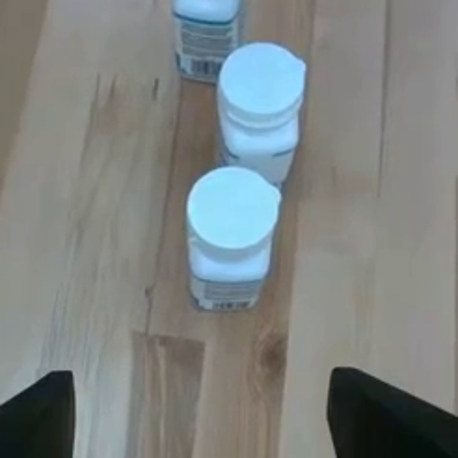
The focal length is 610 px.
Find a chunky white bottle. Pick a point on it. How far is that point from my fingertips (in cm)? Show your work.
Where the fingertips would meet: pixel (201, 398), depth: about 11.0 cm
Chunky white bottle: pixel (233, 209), depth: about 25.3 cm
Ahead = object depth - fingertip depth = 25.3 - 11.0 = 14.3 cm
Right of the fingertips: about 2.7 cm
Down from the fingertips: about -5.4 cm
Straight-line distance = sqrt(ahead^2 + right^2 + down^2) = sqrt(14.3^2 + 2.7^2 + (-5.4)^2) = 15.5 cm
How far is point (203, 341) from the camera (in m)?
0.324
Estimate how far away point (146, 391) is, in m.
0.318
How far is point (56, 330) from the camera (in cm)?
33.1
